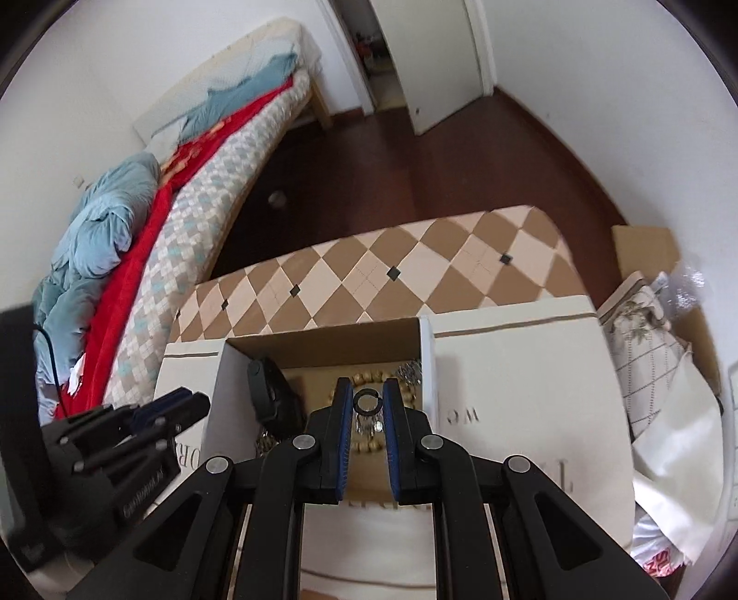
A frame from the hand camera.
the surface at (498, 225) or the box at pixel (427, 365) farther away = the surface at (498, 225)
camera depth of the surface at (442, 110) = 1.272 m
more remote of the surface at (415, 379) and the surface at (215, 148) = the surface at (215, 148)
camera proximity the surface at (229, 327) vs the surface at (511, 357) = the surface at (511, 357)
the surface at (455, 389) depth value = 0.223 m
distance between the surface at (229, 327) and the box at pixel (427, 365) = 0.277 m
